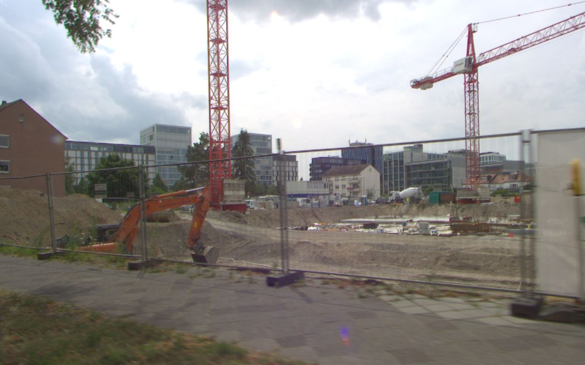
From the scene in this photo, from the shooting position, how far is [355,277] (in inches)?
933

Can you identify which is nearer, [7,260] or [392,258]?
[7,260]

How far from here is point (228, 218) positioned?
1941 inches

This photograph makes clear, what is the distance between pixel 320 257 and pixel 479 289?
429 inches

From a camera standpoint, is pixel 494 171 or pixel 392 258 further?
pixel 392 258

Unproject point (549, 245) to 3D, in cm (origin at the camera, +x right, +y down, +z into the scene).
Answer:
(288, 68, 449)

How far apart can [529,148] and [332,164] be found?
101 inches

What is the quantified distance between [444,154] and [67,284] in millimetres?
6063

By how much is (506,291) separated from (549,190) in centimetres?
1870

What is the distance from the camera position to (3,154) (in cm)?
4856

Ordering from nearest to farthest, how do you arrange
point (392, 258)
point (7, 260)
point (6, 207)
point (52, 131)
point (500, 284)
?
point (7, 260), point (500, 284), point (392, 258), point (6, 207), point (52, 131)

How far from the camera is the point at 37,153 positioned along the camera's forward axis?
51.5 m

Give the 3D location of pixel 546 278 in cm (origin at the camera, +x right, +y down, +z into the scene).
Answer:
(285, 103, 449)

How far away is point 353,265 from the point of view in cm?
2702

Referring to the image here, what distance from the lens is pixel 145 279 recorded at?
23.3 feet

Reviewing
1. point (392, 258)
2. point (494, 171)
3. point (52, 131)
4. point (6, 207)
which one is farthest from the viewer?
point (52, 131)

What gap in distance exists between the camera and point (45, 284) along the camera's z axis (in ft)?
22.8

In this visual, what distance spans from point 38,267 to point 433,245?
24.5m

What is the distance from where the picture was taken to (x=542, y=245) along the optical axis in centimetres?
454

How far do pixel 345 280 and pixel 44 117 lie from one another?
45.7m

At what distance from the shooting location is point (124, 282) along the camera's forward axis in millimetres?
6914

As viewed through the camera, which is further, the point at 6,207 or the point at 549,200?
the point at 6,207

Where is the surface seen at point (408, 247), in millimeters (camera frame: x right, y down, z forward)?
(8048, 4337, 28249)
